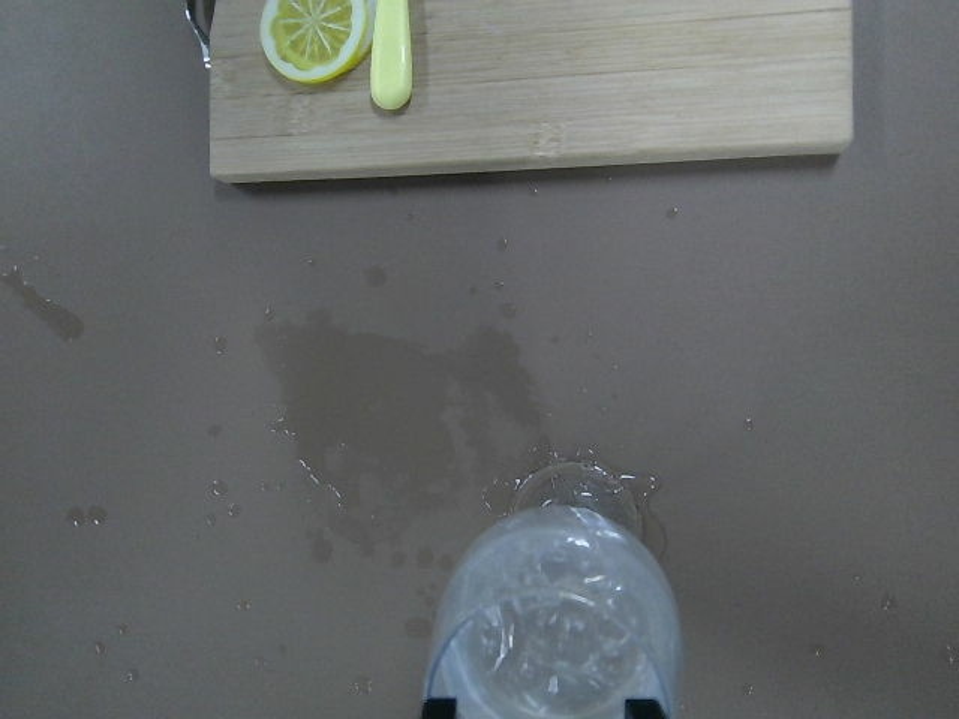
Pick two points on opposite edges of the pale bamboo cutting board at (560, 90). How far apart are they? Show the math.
Actual span ≈ 32.8 cm
Opposite edges: (212, 90), (850, 90)
Span in pixels = 850 − 212 = 638 px
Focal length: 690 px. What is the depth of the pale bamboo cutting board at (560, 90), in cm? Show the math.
Depth = focal length × actual span / span in pixels = 690 × 32.8 / 638 = 35.5 cm
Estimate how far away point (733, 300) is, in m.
0.35
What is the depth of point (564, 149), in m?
0.35
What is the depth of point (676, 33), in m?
0.34
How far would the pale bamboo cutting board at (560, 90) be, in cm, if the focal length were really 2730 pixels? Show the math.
Depth = focal length × actual span / span in pixels = 2730 × 32.8 / 638 = 140.4 cm
